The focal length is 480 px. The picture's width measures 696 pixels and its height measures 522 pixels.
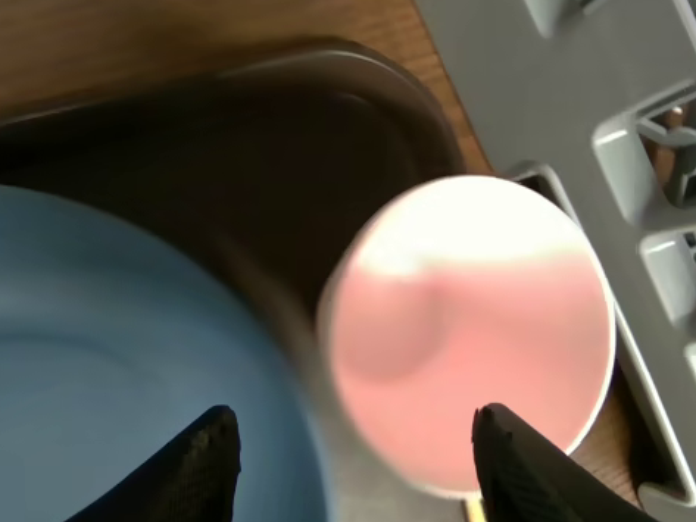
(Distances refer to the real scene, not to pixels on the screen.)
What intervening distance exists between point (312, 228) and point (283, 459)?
8.7 cm

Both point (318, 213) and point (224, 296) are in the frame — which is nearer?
point (224, 296)

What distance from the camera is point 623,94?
0.463 ft

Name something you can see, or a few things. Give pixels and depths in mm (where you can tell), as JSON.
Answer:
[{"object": "dark-blue plate", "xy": [59, 349], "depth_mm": 168}, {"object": "small pink cup", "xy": [468, 341]}]

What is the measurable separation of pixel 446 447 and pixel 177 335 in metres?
0.10

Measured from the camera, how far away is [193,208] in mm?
184

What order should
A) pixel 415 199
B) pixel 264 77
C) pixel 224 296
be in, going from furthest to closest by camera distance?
pixel 264 77
pixel 224 296
pixel 415 199

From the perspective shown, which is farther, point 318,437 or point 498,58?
point 498,58

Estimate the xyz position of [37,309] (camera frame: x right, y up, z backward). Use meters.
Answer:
(-0.106, -0.017, -0.165)

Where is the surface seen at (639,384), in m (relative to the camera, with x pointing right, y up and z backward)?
(0.116, -0.049, -0.187)

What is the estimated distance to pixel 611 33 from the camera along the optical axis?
13.6cm

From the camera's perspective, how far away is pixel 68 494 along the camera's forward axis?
16.5 centimetres

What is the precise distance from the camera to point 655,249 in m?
0.16

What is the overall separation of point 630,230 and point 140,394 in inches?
7.09

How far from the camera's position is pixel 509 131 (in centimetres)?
19.1

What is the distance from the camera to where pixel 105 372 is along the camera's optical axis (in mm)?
170

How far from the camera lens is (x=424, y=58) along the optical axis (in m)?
0.21

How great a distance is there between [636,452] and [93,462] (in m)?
0.23
